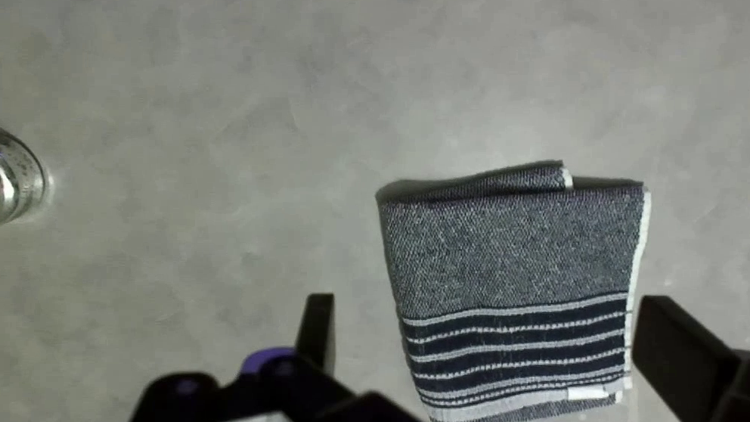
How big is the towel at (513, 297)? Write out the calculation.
True span ≈ 23.3 cm
Edges: (397, 314), (635, 281)
Span in pixels = √((635 - 397)² + (314 - 281)²) = 240 px
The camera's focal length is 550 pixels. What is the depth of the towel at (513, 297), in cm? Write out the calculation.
Depth = focal length × true span / span in pixels = 550 × 23.3 / 240 = 53.4 cm
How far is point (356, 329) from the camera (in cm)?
58.1
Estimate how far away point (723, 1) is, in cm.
47.0
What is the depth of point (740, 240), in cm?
54.2
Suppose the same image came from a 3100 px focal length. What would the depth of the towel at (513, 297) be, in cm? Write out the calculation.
Depth = focal length × true span / span in pixels = 3100 × 23.3 / 240 = 301.0 cm
